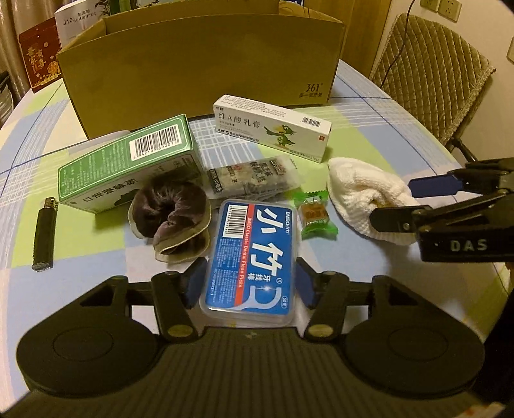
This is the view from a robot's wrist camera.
depth from camera for the blue dental floss pick box at (249, 257)
In millimetres, please. A rough figure will do.
Answer:
about 137 millimeters
Please determine how far apart the green carton at (128, 164) and the white ointment carton at (273, 127) are. In millimetres, please. A rough figure will do.
Answer:
about 144 millimeters
